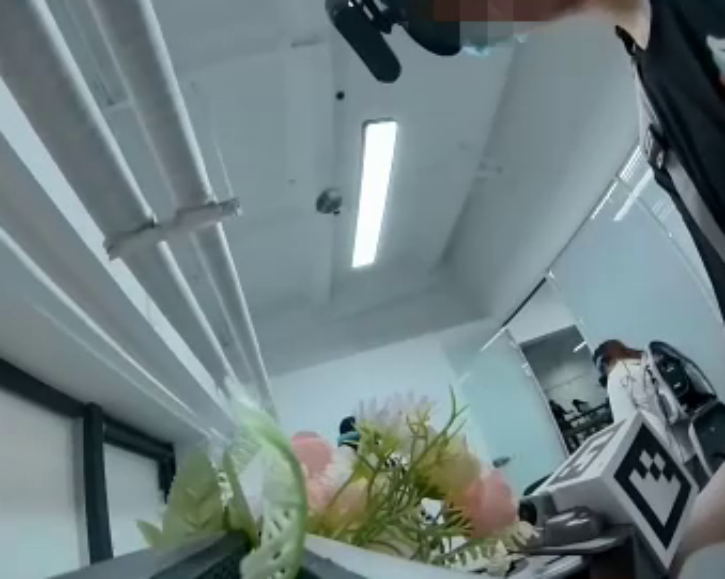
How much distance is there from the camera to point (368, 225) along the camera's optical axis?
250.1 centimetres

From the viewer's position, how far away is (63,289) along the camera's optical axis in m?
0.760

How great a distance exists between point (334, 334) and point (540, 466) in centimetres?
257.9

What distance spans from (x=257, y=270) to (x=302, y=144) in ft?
4.210

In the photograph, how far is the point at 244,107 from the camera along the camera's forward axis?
6.480ft

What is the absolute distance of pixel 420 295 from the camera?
4.138m

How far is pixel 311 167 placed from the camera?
2568 millimetres

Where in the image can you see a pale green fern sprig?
[261,554]

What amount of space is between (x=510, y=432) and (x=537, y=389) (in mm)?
648

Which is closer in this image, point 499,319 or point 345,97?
point 345,97

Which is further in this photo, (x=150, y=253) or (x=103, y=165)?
(x=150, y=253)

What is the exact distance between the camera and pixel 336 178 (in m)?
2.753

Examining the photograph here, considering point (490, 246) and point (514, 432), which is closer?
point (514, 432)

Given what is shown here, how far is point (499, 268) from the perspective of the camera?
372.4 cm

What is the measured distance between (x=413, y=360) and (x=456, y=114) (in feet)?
7.696

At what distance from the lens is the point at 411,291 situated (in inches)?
163.80

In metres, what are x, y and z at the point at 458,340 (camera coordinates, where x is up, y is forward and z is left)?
(-0.549, 3.802, -1.105)

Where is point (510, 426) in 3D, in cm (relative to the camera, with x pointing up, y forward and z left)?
(-131.3, 322.5, -159.8)
